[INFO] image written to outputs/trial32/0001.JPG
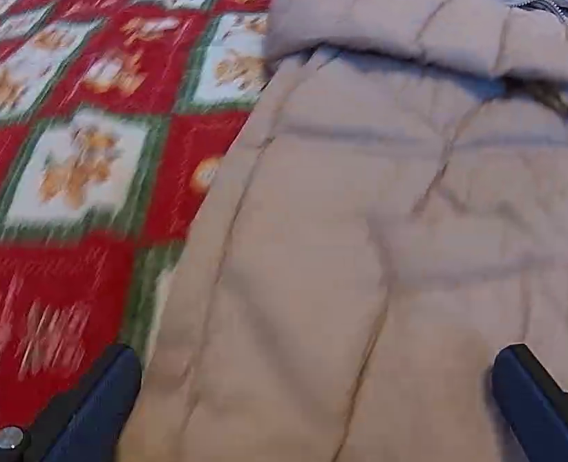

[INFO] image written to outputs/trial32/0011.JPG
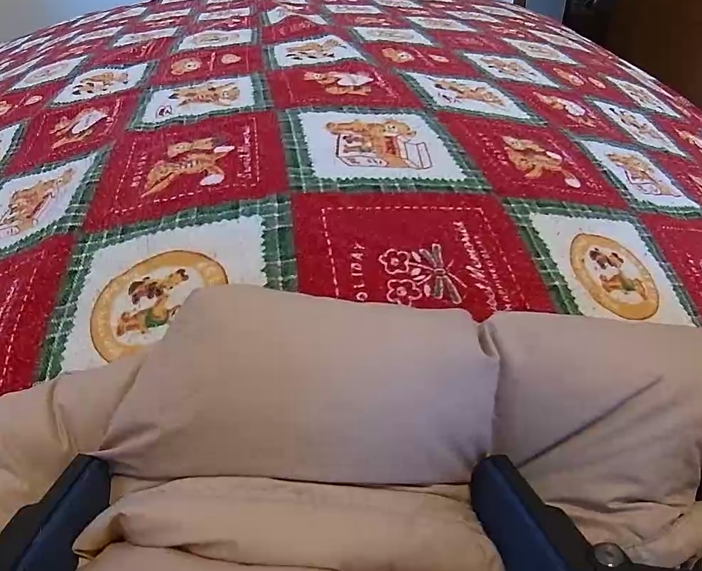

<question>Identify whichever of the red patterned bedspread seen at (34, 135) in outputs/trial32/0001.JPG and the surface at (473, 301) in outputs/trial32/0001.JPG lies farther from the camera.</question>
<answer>The red patterned bedspread seen at (34, 135) in outputs/trial32/0001.JPG</answer>
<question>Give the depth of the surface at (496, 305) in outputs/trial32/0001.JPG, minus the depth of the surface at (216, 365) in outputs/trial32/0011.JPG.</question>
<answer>2.1 cm</answer>
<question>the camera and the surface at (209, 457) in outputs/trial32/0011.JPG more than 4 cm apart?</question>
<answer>Yes</answer>
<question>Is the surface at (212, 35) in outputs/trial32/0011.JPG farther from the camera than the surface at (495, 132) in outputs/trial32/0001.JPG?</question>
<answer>Yes</answer>
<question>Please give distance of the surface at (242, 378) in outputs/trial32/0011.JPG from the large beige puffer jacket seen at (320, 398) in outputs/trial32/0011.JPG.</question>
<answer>Approximately 1.8 cm</answer>
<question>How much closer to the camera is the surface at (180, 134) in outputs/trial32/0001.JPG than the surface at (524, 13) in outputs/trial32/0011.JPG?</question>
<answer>49.5 cm</answer>
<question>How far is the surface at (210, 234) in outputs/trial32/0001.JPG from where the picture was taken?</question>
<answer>Approximately 13.8 cm</answer>
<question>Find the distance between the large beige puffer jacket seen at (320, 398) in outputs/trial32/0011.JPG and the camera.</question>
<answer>Approximately 9.2 cm</answer>
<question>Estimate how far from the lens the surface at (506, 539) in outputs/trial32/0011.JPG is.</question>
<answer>Approximately 8.0 cm</answer>
